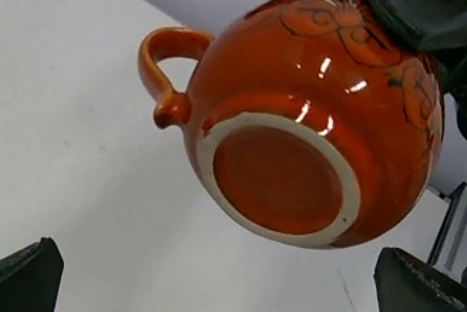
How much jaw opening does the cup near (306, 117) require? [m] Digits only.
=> 0.076
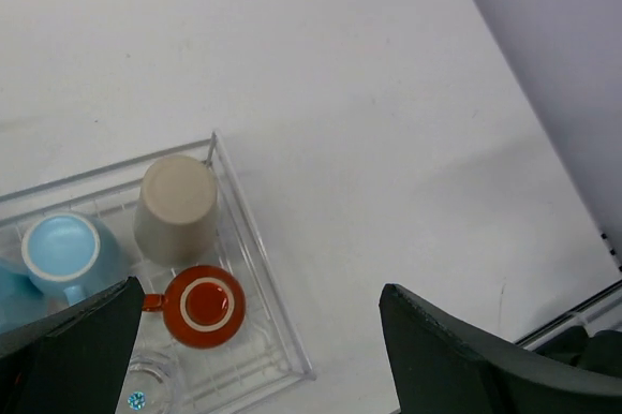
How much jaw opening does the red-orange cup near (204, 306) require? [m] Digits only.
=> 0.080
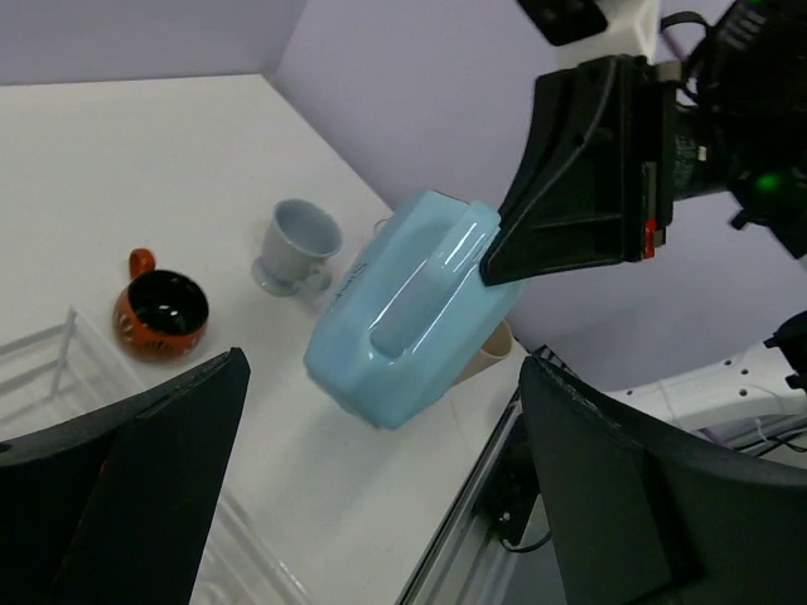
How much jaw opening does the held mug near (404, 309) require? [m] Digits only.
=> 0.076
